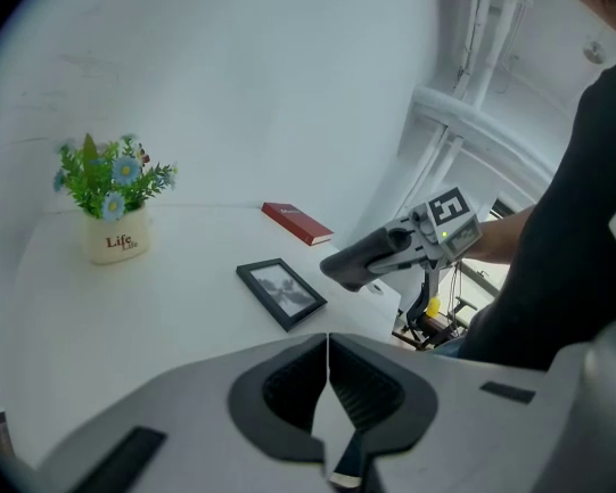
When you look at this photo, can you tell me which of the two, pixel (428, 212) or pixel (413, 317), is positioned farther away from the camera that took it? Pixel (413, 317).
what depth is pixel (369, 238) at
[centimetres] 25.5 centimeters.
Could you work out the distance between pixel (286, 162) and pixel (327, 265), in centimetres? 50.9 centimeters.
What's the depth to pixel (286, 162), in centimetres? 62.7 centimeters.
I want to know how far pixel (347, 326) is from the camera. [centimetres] 31.1 centimeters.
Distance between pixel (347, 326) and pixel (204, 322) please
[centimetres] 24.9 centimeters.
